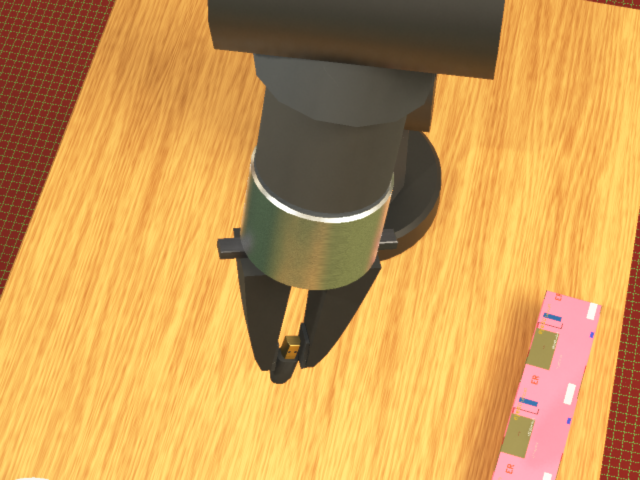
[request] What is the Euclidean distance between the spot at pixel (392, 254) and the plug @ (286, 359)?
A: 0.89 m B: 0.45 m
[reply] B
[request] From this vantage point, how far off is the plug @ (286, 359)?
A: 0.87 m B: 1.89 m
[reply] A
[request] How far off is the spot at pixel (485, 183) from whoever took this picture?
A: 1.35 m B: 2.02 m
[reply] A
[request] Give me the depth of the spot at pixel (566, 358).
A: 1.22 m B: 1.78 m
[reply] A
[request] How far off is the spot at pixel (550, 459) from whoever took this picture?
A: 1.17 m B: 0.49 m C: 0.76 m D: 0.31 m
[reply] A
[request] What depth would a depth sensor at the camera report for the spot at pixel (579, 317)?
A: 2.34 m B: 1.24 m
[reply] B
